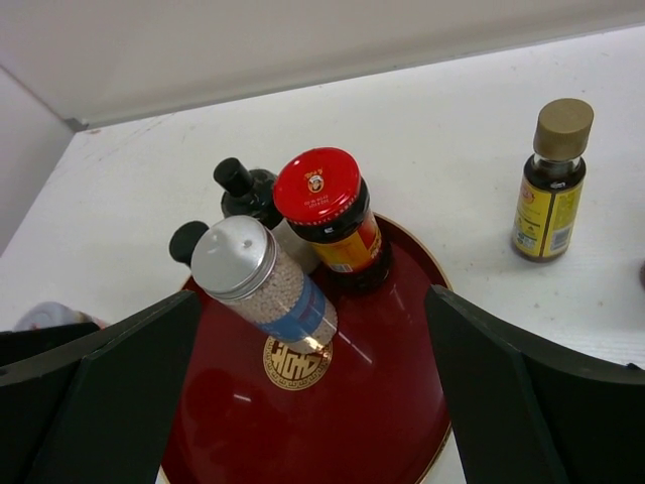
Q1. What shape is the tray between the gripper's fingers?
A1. The tray is round.

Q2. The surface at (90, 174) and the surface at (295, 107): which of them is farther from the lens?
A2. surface at (90, 174)

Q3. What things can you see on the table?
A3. A tray, a shaker, a jar and several bottles.

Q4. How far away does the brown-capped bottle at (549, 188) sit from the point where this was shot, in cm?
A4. 25.9

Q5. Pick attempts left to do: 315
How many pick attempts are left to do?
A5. There are 315 pick attempts left to do.

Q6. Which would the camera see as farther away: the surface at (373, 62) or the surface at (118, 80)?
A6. surface at (118, 80)

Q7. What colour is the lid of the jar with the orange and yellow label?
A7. Bright red.

